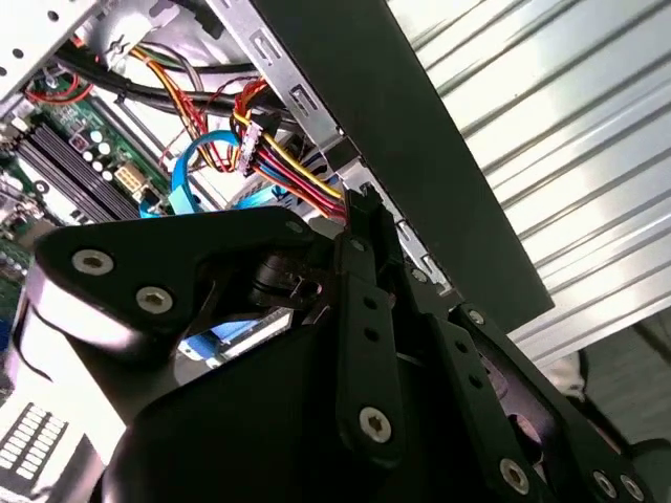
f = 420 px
What's the depth to pixel (505, 225)?
1) 18.4 cm 2) 71.1 cm 3) 36.1 cm 4) 139.8 cm
Answer:
1
If you measured from the camera, how much farther would pixel (511, 178) be than pixel (452, 20)?
1) 6.8 cm 2) 21.4 cm 3) 38.1 cm 4) 12.0 cm
Answer:
1
In three-dimensional space, how far apart are pixel (273, 267) and pixel (505, 225)?
1) 12.0 cm 2) 21.4 cm
Answer:
1
